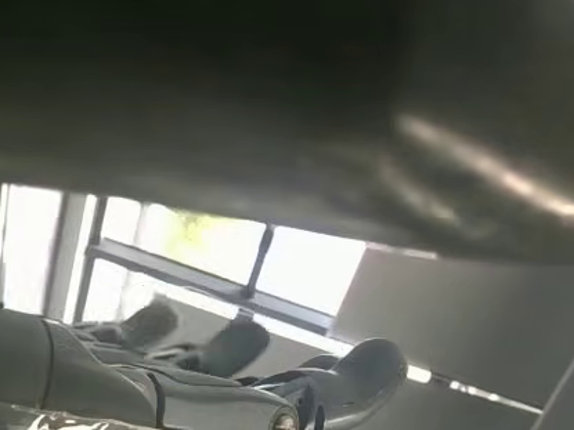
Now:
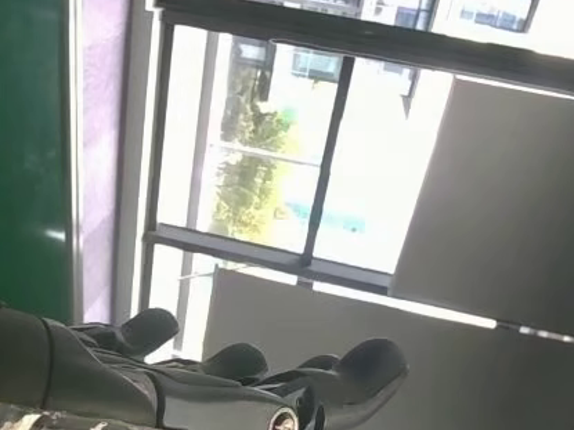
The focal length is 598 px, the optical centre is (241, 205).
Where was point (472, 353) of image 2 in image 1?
[407, 401]
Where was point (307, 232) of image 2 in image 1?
[253, 266]
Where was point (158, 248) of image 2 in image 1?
[99, 262]
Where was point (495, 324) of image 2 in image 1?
[429, 376]
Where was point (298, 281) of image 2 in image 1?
[238, 311]
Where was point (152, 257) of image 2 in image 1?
[92, 272]
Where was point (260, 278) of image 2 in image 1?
[200, 304]
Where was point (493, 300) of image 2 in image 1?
[430, 354]
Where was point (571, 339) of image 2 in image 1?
[498, 398]
